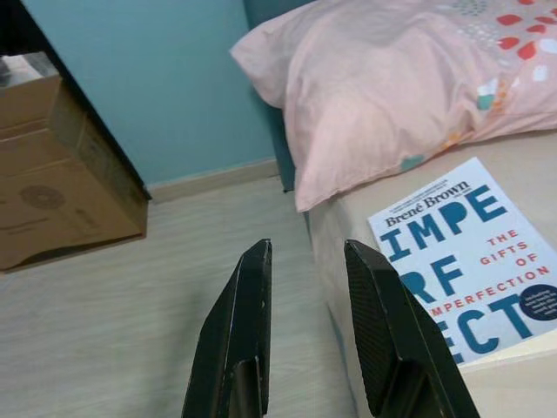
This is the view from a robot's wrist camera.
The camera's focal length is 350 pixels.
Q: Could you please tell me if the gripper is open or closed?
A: The gripper is open.
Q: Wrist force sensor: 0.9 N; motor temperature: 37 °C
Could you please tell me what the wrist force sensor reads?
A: It reads 0.9 N.
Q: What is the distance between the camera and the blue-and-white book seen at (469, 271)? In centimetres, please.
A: 32.3
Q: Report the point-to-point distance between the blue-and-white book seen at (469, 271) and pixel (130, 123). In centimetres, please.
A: 80.5
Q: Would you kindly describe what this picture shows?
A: Two dark gripper fingers reach into a room with a pale floor and a blue wall, where a brown cardboard box stands on the left and a book lies near a pink patterned pillow on a light-coloured surface on the right.
